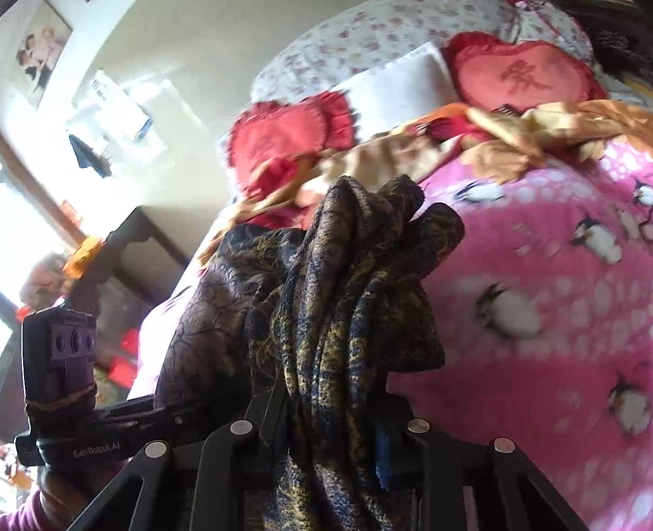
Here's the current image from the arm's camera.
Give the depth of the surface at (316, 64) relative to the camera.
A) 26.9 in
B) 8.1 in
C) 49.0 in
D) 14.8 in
A) 26.9 in
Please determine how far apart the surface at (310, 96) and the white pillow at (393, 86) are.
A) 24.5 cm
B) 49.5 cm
A) 24.5 cm
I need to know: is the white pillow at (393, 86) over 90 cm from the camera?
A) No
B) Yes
A) No
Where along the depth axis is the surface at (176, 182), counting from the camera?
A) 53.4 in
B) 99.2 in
A) 53.4 in
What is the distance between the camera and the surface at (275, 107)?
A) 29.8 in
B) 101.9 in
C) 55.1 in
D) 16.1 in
A) 29.8 in
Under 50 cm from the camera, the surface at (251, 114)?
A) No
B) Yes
A) No
